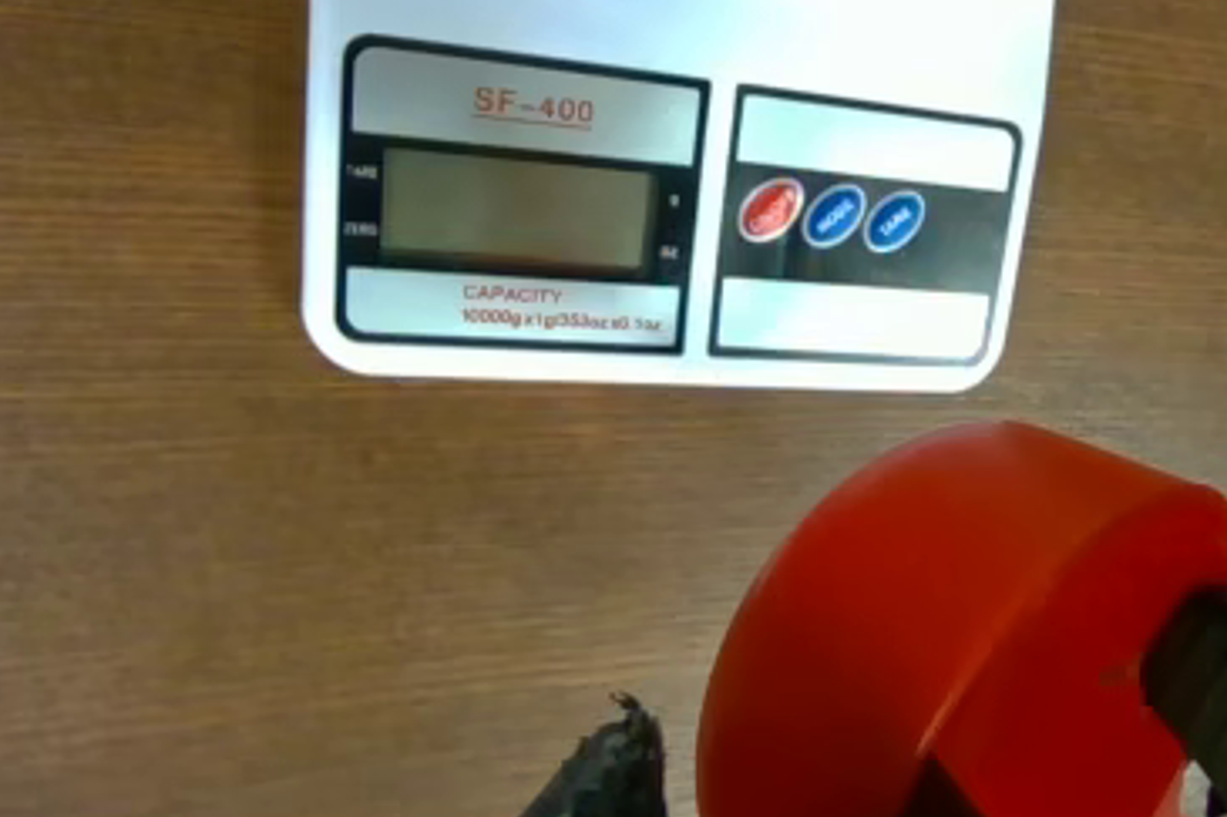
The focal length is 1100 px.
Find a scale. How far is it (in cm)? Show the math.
Location: (875, 95)
Opposite edges: (311, 77), (1044, 99)
Size in the image = √((1044 − 311)² + (99 − 77)²) = 733 px
Real size ≈ 15.2 cm
Distance = focal length × real size ÷ size in the image = 1100 × 15.2 ÷ 733 = 22.8 cm
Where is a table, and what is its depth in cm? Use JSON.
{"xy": [5, 630], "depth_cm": 20.4}
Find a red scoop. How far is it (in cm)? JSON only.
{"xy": [946, 670], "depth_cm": 8.3}
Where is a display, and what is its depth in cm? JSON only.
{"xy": [519, 203], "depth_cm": 21.0}
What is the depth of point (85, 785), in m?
0.213
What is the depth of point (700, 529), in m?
0.253
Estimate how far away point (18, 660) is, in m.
0.206
